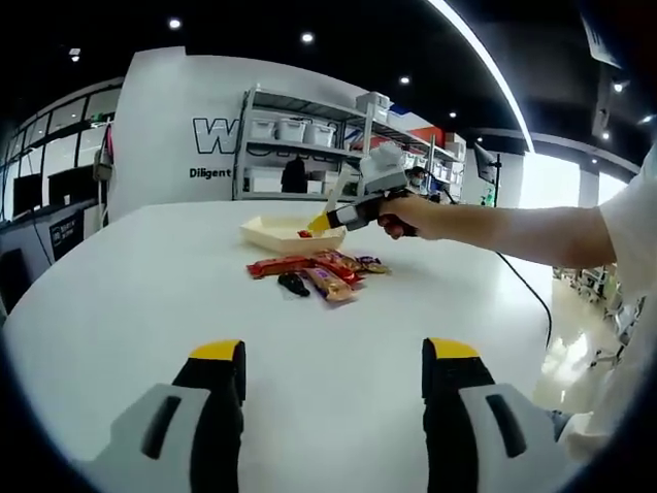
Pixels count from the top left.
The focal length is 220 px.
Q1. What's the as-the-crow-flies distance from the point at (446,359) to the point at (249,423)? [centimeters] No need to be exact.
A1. ~11 cm.

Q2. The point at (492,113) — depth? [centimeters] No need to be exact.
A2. ~285 cm.

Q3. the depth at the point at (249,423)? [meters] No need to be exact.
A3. ~0.09 m.

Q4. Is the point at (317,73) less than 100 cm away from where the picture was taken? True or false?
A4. False.

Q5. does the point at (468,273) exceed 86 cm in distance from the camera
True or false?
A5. False.

